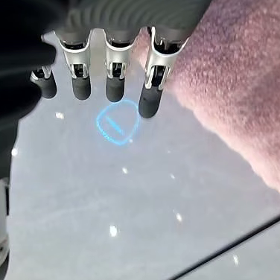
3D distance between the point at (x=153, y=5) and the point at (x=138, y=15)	0.3 inches.
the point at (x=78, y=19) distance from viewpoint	3.1 inches.
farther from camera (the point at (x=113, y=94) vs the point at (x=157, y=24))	The point at (x=113, y=94).
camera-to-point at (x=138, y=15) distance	3.4 inches.
